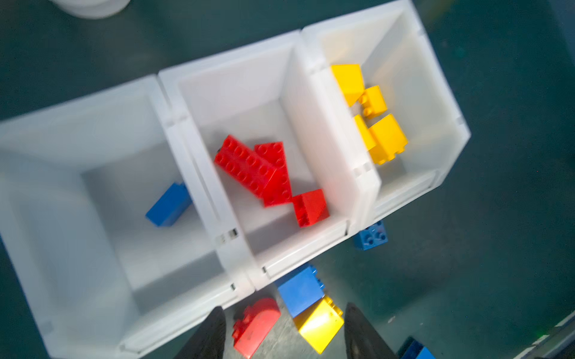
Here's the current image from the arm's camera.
**Question:** Horizontally in the frame, is the hand to the right or left of the blue brick at (x=300, y=288)?
**Answer:** left

**Question:** To be placed on the sloped yellow lego at (x=386, y=131), does the blue brick at (x=300, y=288) have to go down or up in the frame?
**Answer:** up

**Question:** Judging by the image, which way, down or up, should the small yellow lego at (x=372, y=101) go to reach the blue brick at (x=300, y=288)?
**Answer:** down

**Question:** Which direction should the gripper move sideways to give the small yellow lego at (x=372, y=101) a wide berth?
**Answer:** left

**Question:** Based on the image, should the gripper go left or right to approach the sloped yellow lego at (x=386, y=131)?
**Answer:** right

